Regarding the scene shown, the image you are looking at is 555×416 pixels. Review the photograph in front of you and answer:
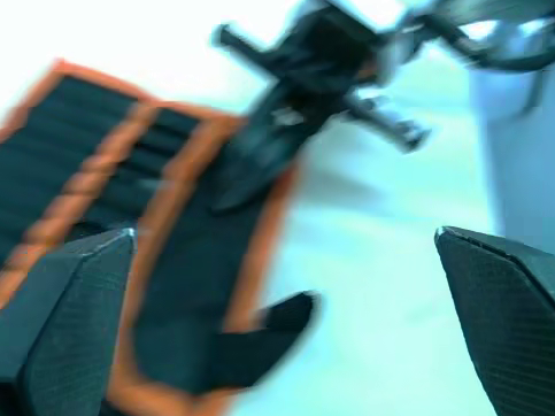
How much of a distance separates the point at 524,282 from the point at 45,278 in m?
0.073

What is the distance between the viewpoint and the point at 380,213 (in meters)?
0.238

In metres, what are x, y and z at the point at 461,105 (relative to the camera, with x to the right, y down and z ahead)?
(0.126, -0.071, 0.316)

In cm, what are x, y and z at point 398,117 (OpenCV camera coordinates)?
(6.1, -4.6, 23.1)

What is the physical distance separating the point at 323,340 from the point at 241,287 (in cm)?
4.2

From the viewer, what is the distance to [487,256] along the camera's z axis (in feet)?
0.269

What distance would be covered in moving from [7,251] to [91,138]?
2.99 inches

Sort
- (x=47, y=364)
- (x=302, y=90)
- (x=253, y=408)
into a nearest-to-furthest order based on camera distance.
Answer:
(x=47, y=364)
(x=253, y=408)
(x=302, y=90)

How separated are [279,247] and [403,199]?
7.8 centimetres

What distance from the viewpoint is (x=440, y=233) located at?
0.101 m

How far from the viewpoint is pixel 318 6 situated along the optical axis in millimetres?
192

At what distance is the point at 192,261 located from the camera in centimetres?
20.5

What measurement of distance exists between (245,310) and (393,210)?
0.319 feet

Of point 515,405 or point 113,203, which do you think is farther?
point 113,203

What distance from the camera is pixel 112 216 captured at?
0.210m

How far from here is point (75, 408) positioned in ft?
0.222

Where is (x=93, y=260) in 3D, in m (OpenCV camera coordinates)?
(-0.031, 0.009, 0.074)

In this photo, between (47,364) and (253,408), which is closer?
(47,364)

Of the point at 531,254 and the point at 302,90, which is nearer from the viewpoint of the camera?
the point at 531,254

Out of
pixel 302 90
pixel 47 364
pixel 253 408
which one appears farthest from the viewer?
pixel 302 90

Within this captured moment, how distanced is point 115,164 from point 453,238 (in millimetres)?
183

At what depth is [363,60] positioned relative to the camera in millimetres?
206

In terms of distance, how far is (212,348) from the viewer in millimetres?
181
